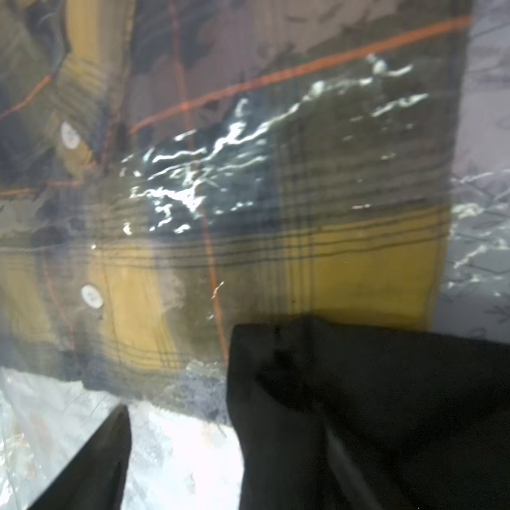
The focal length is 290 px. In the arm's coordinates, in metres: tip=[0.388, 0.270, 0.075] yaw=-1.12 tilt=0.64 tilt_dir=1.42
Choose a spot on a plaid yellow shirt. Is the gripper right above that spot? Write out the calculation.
Plaid yellow shirt: pixel (246, 220)
Spot straight below the gripper: (230, 405)
Offset right in the image ≈ 0.004 m
Offset up in the image ≈ 0.063 m
Image right, in the arm's axes = (cos(yaw), sin(yaw)) = (cos(-1.12), sin(-1.12)) = (0.436, -0.900)
Image up, in the arm's axes = (-sin(yaw), cos(yaw)) = (0.900, 0.436)
Move = offset right × image right + offset up × image up = 0.004 × (0.436, -0.900) + 0.063 × (0.900, 0.436) = (0.058, 0.024) m
Goal = tip + move = (0.388, 0.270) + (0.058, 0.024) = (0.446, 0.294) m
Distance to move = √(0.058² + 0.024²) = 0.063 m
Lined up (within 0.02 m)? 0.063 ≥ 0.02, so no
